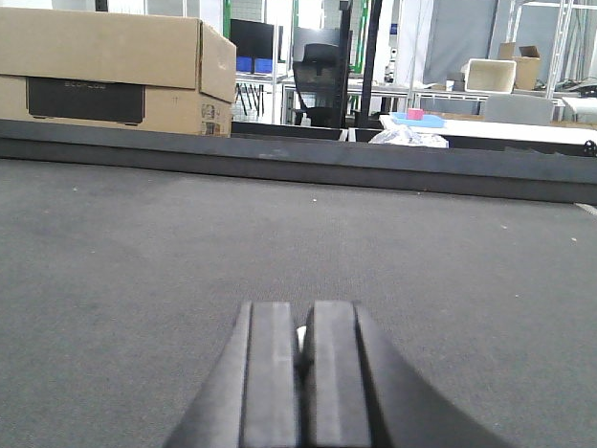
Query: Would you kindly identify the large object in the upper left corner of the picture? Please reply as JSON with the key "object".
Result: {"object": "cardboard box"}
Query: From this vantage point, how far off is point (x=166, y=277)? Measure in mm. No need to be exact. Say it as you would aloud.
Result: five hundred fourteen millimetres
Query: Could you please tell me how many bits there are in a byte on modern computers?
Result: Eight bits
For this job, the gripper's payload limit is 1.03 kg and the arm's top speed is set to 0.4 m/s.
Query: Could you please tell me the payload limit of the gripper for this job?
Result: 1.03 kg
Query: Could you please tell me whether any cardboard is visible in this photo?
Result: Yes, there is cardboard in the background.
Query: At what distance from the camera does point (x=289, y=207) appear? Measure in mm. No need to be exact. Say it as you would aloud.
Result: seven hundred sixty-six millimetres
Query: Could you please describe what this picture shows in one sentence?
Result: A two-fingered gripper reaches over a wide dark grey surface with a raised dark edge along its far side, and there are boxes and other items in a bright room behind it.
Query: please estimate depth for the belt located at (x=282, y=232)
Measure in mm. No need to be exact. Say it as you would aloud.
Result: six hundred sixty millimetres
